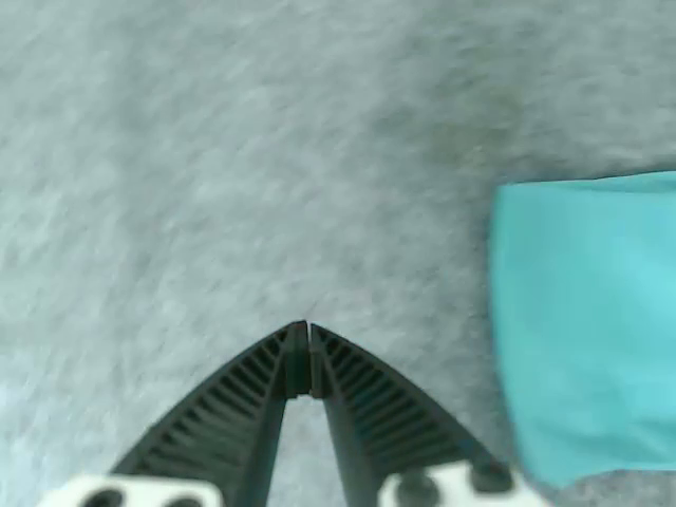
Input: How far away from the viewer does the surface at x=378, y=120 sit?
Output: It's about 23.1 cm away.
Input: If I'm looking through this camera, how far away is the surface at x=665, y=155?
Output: Somewhere near 23.3 cm.
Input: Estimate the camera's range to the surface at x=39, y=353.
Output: 24.3 cm.
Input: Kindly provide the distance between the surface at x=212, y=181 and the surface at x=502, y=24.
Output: About 15.8 cm, straight-line.
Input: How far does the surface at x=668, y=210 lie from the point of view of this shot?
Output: Close to 23.5 cm.
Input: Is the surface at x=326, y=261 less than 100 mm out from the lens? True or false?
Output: false
